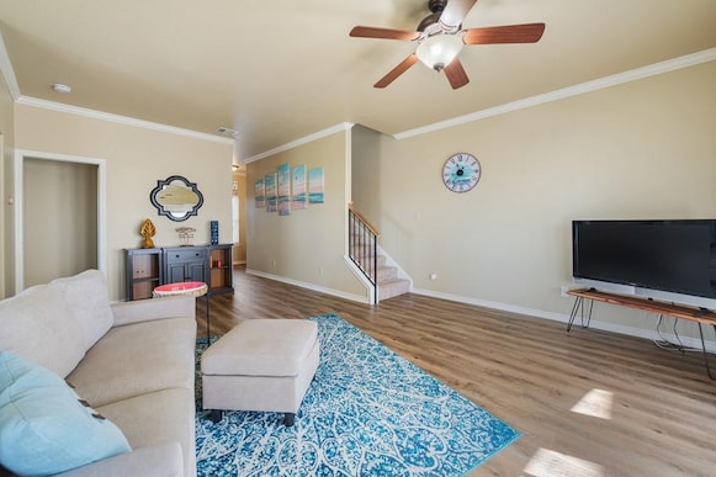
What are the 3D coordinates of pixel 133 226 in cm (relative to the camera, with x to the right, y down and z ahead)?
(-329, -18, 461)

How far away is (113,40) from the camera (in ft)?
8.53

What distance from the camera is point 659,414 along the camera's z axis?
6.35ft

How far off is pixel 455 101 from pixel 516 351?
3.03 m

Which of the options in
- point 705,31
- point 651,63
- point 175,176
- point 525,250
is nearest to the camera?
point 705,31

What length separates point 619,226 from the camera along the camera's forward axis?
10.0 feet

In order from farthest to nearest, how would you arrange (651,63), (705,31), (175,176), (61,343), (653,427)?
(175,176)
(651,63)
(705,31)
(653,427)
(61,343)

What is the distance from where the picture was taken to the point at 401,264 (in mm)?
5590

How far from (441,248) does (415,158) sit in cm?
161

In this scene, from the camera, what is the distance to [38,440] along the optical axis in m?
0.81

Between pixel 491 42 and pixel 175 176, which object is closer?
pixel 491 42

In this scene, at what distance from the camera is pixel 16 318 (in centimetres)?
131

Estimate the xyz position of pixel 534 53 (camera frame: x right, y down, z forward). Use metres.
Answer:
(1.61, -1.68, 2.79)

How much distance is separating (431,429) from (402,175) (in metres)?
4.35

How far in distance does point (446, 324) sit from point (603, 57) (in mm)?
3103

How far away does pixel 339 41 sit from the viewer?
261cm

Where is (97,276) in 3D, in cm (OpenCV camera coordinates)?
(-184, 27, 224)

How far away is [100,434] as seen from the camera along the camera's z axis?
918mm

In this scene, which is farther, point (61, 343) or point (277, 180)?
point (277, 180)

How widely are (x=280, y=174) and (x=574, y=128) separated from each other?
4950mm

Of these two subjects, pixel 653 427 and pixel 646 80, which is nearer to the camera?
pixel 653 427

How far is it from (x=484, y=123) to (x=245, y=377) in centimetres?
426

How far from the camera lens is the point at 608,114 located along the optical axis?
3.33 metres
